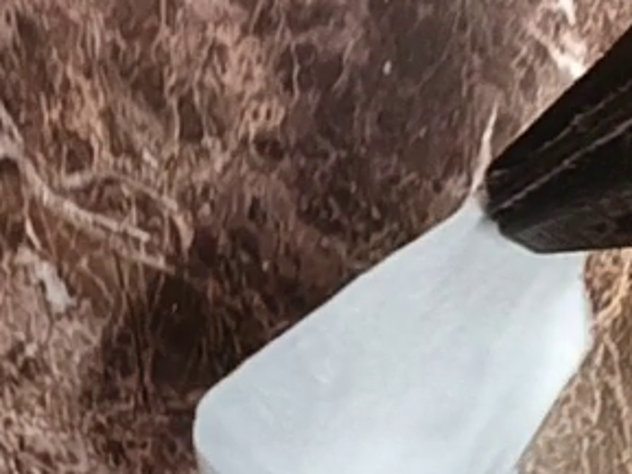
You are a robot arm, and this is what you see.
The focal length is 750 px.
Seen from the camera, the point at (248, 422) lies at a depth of 0.116 metres.
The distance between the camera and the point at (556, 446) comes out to 0.178 metres.
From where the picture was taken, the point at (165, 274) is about 0.157 metres away.
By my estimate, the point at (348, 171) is 0.180 metres from the camera.
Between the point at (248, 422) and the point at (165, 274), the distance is 0.052 metres.
